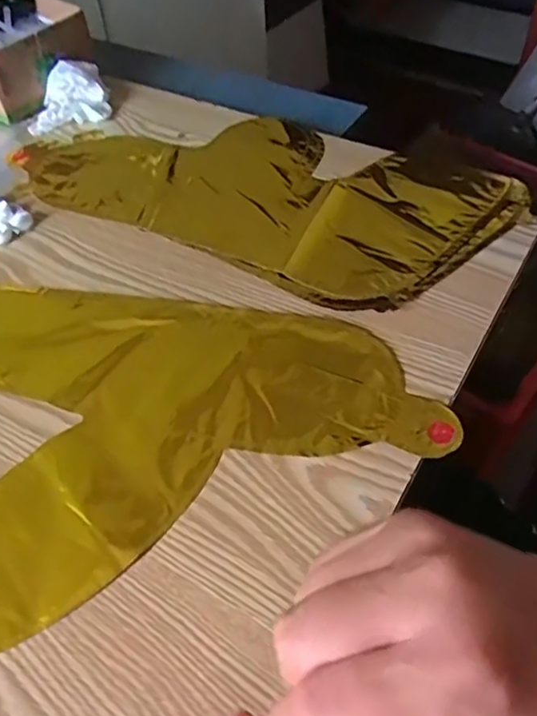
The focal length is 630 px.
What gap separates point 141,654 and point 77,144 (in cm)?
46.8

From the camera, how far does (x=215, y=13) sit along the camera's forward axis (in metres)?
1.470

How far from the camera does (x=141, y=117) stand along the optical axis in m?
0.629

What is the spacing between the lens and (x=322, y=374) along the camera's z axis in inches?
15.69

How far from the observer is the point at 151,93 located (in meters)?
0.657

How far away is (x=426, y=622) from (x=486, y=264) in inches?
13.55

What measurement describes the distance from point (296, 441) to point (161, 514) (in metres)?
0.086

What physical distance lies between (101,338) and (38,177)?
226mm

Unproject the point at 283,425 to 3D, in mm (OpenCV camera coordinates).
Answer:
(9, 40, 375)

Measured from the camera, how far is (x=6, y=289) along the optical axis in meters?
0.466

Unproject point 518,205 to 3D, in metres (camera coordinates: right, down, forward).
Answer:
(0.200, -0.122, 0.502)

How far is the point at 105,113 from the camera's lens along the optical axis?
0.623 m

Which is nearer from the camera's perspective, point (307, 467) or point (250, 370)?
point (307, 467)

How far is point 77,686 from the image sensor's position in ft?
0.956

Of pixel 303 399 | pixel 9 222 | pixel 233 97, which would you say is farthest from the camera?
pixel 233 97

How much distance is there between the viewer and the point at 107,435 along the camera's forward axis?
1.239 feet

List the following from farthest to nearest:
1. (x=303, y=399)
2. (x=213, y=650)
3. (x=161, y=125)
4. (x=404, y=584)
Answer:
(x=161, y=125) → (x=303, y=399) → (x=213, y=650) → (x=404, y=584)

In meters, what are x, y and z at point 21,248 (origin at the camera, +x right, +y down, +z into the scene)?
(-0.198, -0.088, 0.497)

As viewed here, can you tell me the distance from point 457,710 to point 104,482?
243mm

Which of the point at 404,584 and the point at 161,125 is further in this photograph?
the point at 161,125

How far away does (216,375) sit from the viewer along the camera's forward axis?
0.402 m

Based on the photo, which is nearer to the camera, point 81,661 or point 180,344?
point 81,661

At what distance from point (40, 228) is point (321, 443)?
0.306 meters
